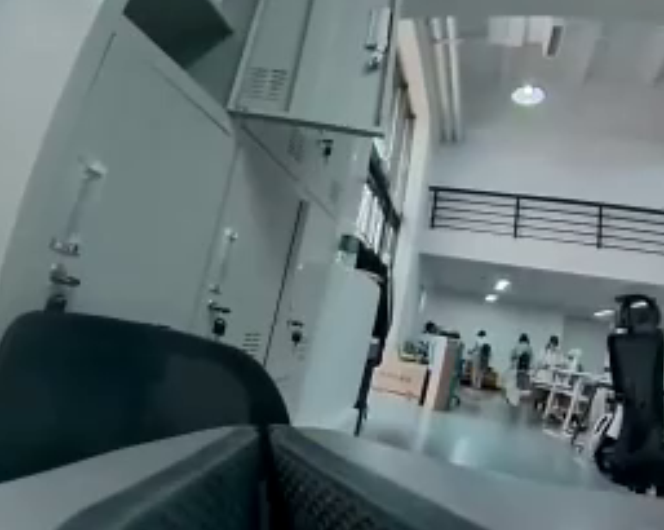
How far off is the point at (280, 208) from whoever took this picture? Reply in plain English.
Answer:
About 32.7 inches from the camera.
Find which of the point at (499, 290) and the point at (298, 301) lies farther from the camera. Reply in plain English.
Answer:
The point at (499, 290) is further away.
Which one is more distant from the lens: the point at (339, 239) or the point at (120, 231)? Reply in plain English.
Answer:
My answer is the point at (339, 239).
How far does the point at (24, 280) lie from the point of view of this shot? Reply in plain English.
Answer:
I'd estimate 12.6 inches.
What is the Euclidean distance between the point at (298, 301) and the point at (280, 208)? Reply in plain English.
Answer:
Roughly 10.5 inches in a straight line.
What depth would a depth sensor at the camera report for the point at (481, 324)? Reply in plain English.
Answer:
Somewhere near 261.7 inches.
